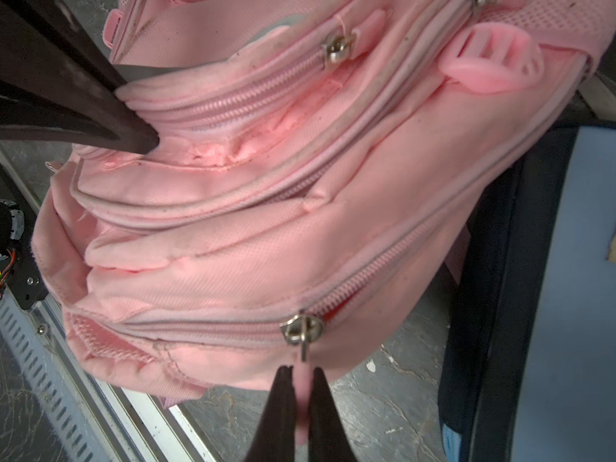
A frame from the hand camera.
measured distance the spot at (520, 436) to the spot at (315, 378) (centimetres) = 15.3
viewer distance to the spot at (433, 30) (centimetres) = 9.6
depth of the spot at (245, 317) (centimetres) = 9.8
